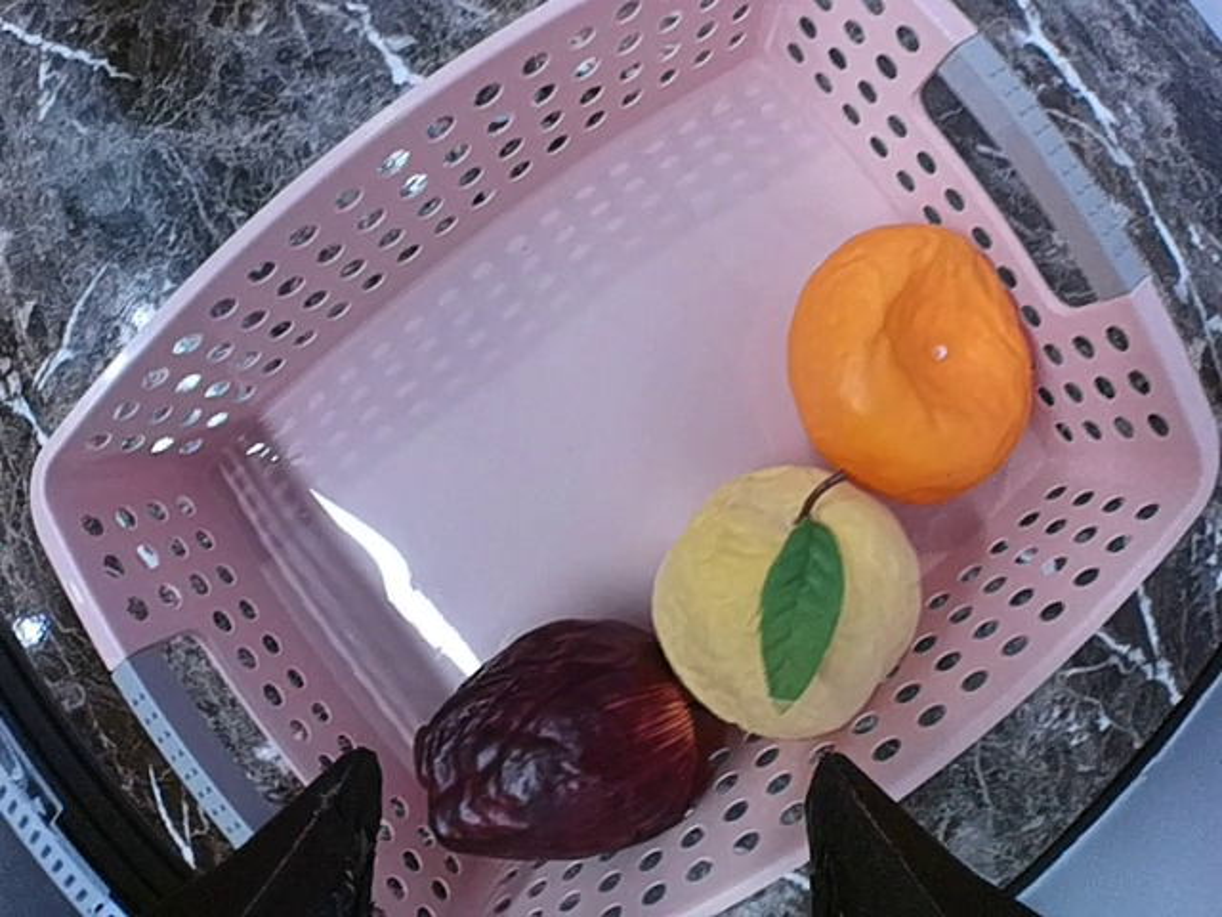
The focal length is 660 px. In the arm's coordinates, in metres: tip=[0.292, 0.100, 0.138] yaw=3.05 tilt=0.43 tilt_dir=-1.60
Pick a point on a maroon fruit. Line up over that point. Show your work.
Maroon fruit: at (564, 738)
Spot straight below the gripper: (605, 640)
Gap right in the image ~ -0.011 m
Gap up in the image ~ -0.021 m
Image right, in the arm's axes = (cos(yaw), sin(yaw)) = (cos(3.05), sin(3.05)) = (-0.996, 0.091)
Image up, in the arm's axes = (-sin(yaw), cos(yaw)) = (-0.091, -0.996)
Move = gap right * image right + gap up * image up = -0.011 * (-0.996, 0.091) + (-0.021) * (-0.091, -0.996) = (0.013, 0.020) m
Target = tip + move = (0.292, 0.100) + (0.013, 0.020) = (0.305, 0.120) m
Length of the move = sqrt(0.013**2 + 0.020**2) = 0.024 m
Lined up before moving (within 0.02 m)? 0.024 >= 0.02, so no
